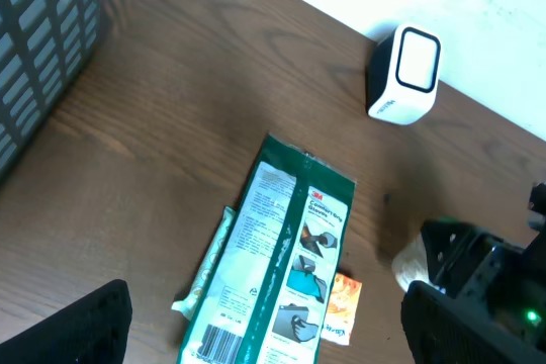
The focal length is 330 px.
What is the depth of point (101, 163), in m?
0.357
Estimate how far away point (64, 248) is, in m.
0.323
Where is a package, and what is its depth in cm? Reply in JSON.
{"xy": [256, 324], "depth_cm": 32.5}
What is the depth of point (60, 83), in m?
0.312
